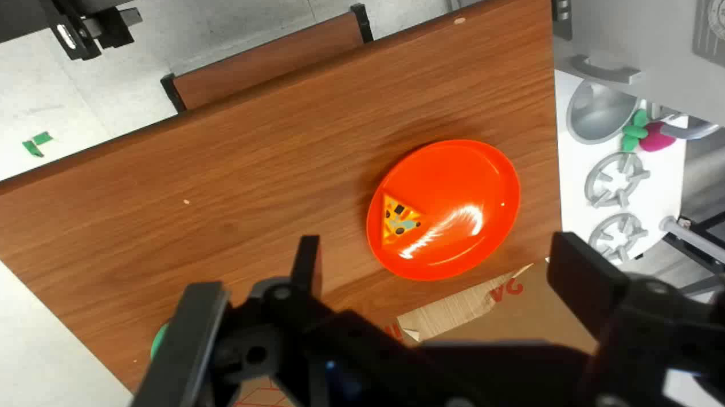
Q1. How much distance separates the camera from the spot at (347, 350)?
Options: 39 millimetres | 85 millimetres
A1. 85 millimetres

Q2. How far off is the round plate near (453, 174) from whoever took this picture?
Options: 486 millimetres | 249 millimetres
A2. 486 millimetres

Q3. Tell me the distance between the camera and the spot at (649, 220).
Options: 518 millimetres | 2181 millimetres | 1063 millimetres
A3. 1063 millimetres

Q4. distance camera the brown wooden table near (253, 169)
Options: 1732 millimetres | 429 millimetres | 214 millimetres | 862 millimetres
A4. 429 millimetres

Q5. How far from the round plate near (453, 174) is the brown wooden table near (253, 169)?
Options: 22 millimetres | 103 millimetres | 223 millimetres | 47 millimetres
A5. 223 millimetres

